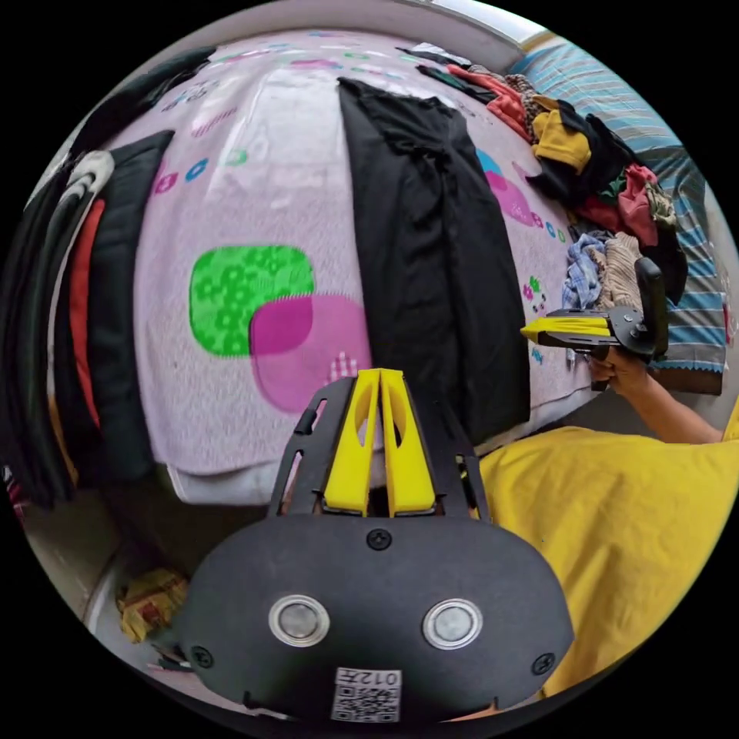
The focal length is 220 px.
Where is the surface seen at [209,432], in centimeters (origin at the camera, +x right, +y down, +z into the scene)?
(-17.6, 6.0, 19.2)

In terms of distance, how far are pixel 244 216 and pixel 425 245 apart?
231 millimetres

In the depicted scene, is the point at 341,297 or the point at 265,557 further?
the point at 341,297

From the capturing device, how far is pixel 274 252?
0.209 metres

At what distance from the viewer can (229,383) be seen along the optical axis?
20.2 cm

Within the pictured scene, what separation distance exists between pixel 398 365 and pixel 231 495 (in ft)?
0.869

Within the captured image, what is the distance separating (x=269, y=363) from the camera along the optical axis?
218 mm

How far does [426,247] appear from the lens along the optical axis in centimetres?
24.9

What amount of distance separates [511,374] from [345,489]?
32.7 cm

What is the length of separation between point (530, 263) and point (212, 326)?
20.73 inches

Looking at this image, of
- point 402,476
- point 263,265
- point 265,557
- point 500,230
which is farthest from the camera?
point 500,230

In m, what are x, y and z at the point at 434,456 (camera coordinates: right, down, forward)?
(0.024, 0.030, 0.075)

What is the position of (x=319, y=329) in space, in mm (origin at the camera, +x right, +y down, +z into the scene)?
(-56, -52, 226)

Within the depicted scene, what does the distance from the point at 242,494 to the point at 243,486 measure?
0.014 m

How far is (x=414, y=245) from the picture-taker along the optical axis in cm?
24.2

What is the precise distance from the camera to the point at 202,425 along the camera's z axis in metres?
0.188

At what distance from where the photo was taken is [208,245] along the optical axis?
177mm

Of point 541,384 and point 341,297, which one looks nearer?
point 341,297

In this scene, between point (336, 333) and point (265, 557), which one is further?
point (336, 333)

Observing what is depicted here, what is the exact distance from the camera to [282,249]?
8.31 inches

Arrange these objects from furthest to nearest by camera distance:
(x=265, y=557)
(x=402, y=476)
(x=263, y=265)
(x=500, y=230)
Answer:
(x=500, y=230) > (x=263, y=265) > (x=402, y=476) > (x=265, y=557)

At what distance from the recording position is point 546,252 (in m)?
0.339

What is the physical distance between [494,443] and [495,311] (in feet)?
0.685
